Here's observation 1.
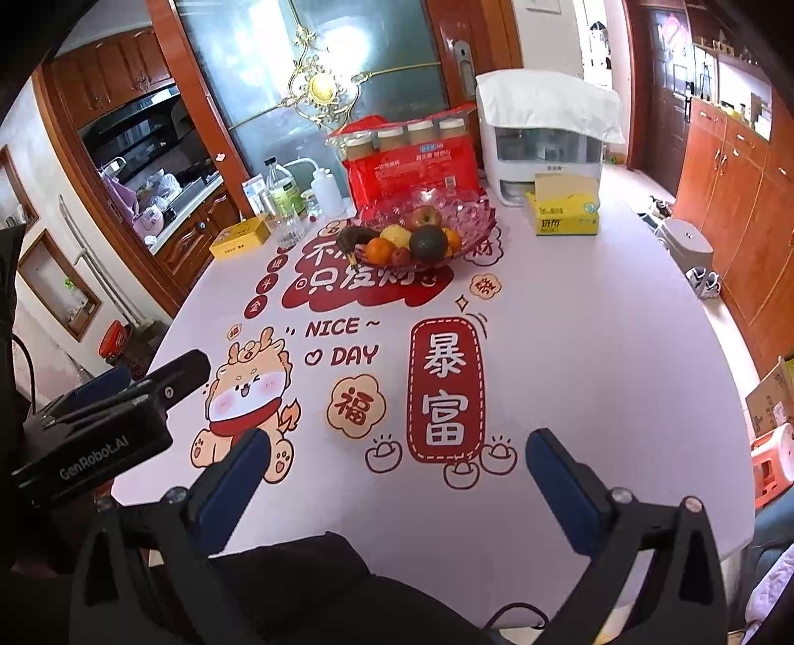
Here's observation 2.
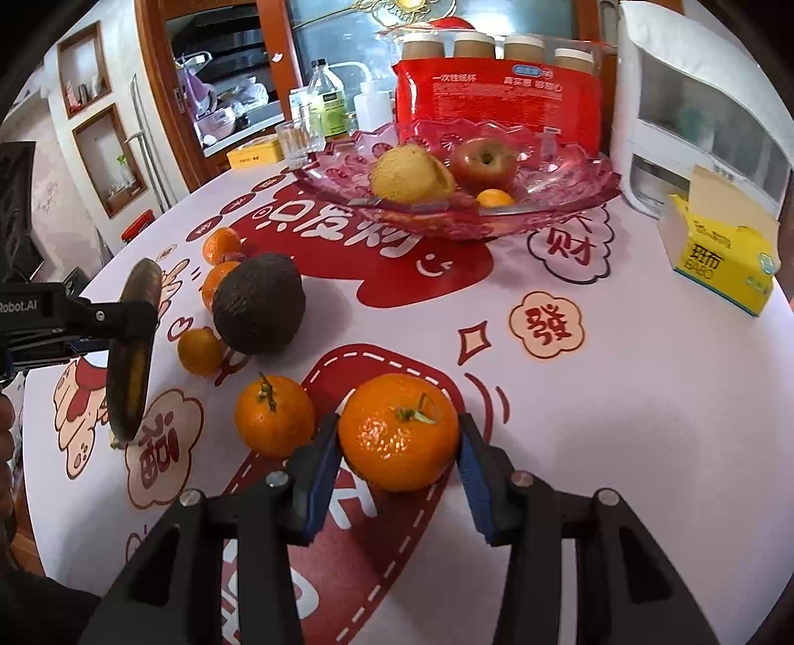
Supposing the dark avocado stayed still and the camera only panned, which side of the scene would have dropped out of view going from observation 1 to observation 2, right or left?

left

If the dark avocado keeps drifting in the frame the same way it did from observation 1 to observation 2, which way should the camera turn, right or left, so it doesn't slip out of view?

left

